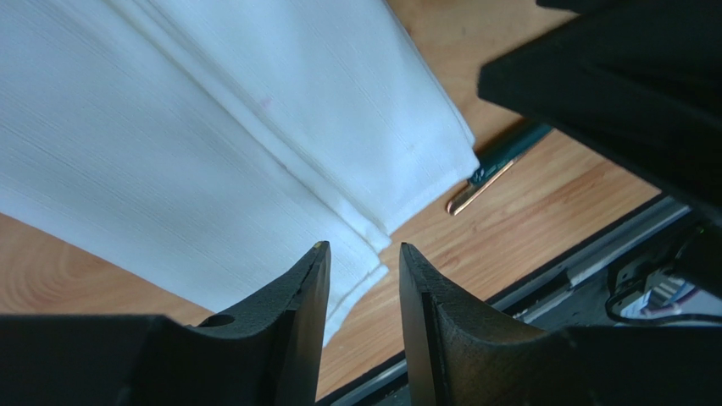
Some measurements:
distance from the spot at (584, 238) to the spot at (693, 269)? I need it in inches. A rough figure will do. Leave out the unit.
6
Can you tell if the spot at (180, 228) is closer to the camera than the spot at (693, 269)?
Yep
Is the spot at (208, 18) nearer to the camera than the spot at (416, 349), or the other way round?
spot at (416, 349)
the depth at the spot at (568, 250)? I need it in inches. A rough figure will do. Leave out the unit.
12
